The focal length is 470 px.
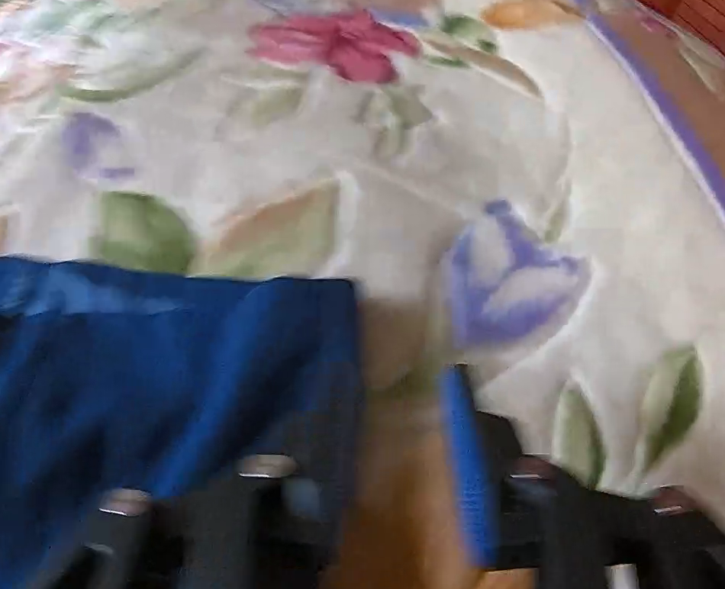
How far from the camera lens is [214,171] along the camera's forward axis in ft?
0.769

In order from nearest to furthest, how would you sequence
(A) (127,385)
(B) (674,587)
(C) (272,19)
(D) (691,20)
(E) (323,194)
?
(B) (674,587), (A) (127,385), (E) (323,194), (C) (272,19), (D) (691,20)

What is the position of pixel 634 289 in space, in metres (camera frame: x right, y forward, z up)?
(0.123, 0.187, 0.000)

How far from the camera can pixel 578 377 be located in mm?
174

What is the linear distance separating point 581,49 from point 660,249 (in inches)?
6.04

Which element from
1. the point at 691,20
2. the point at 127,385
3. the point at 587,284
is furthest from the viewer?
the point at 691,20

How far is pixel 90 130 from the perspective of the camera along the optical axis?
252 mm

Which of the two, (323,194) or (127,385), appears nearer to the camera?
(127,385)

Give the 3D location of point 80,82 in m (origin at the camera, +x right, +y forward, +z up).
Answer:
(-0.217, 0.280, 0.153)

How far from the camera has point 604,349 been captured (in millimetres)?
179

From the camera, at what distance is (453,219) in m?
0.222

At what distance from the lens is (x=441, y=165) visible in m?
0.241

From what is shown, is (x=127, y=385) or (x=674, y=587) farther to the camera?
(x=127, y=385)

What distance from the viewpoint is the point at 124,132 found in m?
0.252

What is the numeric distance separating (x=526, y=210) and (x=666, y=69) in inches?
6.05

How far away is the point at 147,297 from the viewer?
7.38 inches

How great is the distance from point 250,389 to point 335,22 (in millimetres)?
305

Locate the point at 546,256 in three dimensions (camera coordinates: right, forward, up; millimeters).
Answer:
(86, 207, 17)

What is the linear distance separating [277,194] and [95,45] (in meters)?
0.263

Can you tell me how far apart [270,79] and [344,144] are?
0.280ft

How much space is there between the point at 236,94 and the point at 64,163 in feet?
0.391

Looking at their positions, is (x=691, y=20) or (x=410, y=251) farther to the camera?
(x=691, y=20)

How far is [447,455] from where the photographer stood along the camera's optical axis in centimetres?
16.1
